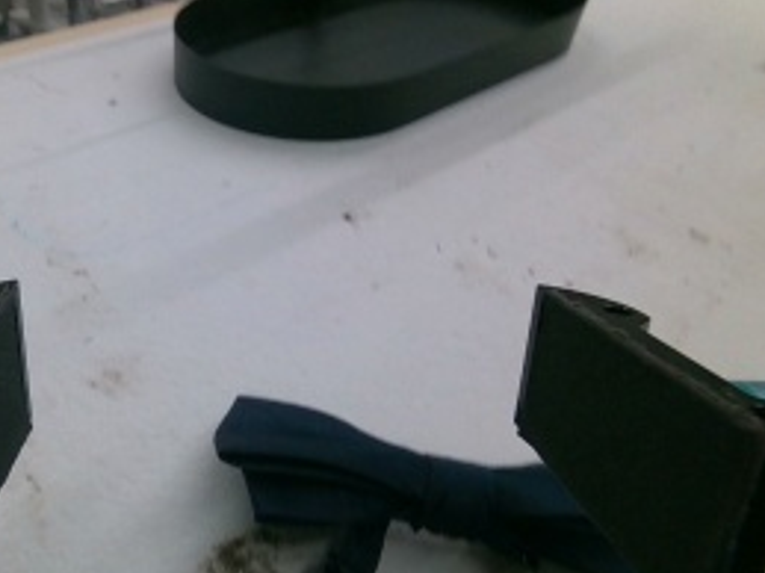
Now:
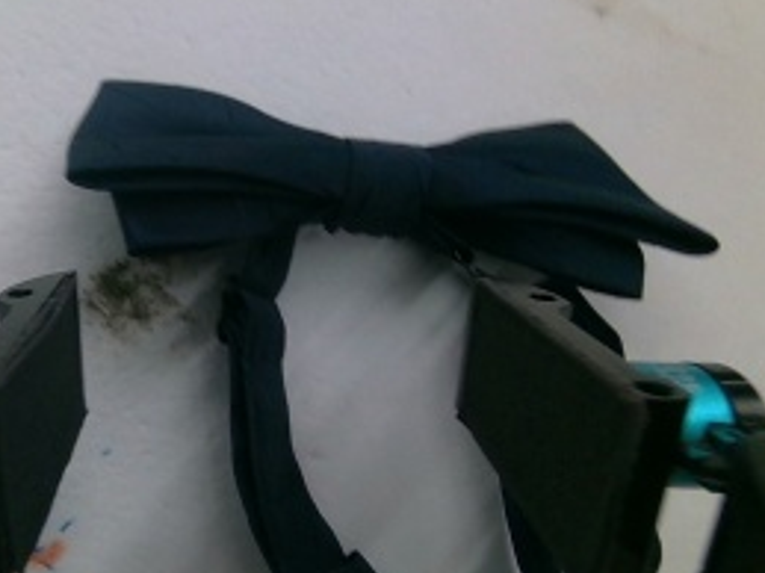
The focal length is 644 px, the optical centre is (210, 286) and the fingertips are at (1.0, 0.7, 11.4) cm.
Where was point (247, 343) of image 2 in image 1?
out of view
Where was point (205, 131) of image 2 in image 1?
[314, 436]
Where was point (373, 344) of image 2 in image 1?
out of view
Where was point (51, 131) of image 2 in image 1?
[193, 429]
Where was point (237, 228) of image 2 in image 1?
[339, 513]
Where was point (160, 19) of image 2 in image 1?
[282, 356]
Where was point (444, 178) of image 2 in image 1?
[507, 491]
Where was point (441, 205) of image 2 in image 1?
[507, 512]
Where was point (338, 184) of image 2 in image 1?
[419, 485]
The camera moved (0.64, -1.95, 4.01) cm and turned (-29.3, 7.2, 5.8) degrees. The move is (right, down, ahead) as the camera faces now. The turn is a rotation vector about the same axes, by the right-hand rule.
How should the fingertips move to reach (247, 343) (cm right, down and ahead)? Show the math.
Match in image 1: out of view, so can't triangulate
Estimated depth ≈ 13.0 cm
Right of the camera = (x − centre x) × depth ÷ focal length = (247 − 210) × 13.0 ÷ 644 = 0.7 cm
Down from the camera = (y − centre y) × depth ÷ focal length = (343 − 286) × 13.0 ÷ 644 = 1.2 cm
Offset = (right, down, depth) − fingertips = (0.7, 1.2, 13.0) − (1.0, 0.7, 11.4) = (-0.3, 0.5, 1.6) cm
Between the fingers? maybe
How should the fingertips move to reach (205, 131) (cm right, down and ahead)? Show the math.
Match in image 1: (314, 436)
Lens distortion: small
Without the rotation = (314, 436) rotated by (29.3, -7.2, -5.8) degrees = (229, 92)
Shift in y = 92 − 131 = -39 px
Pixels from centre = 92 − 286 = -194 px
Depth = (focal length × move down − pixels from centre × move ahead) ÷ shift = (644 × (-1.95) − (-194) × 4.01) ÷ (-39) = (-1255.8 − (-777.94)) ÷ (-39) = -477.86 ÷ (-39) = 12.3 cm
Right of the camera = (x − centre x) × depth ÷ focal length = (205 − 210) × 12.3 ÷ 644 = -0.1 cm
Down from the camera = (y − centre y) × depth ÷ focal length = (131 − 286) × 12.3 ÷ 644 = -3.0 cm
Offset = (right, down, depth) − fingertips = (-0.1, -3.0, 12.3) − (1.0, 0.7, 11.4) = (-1.1, -3.7, 0.9) cm
Between the fingers? no
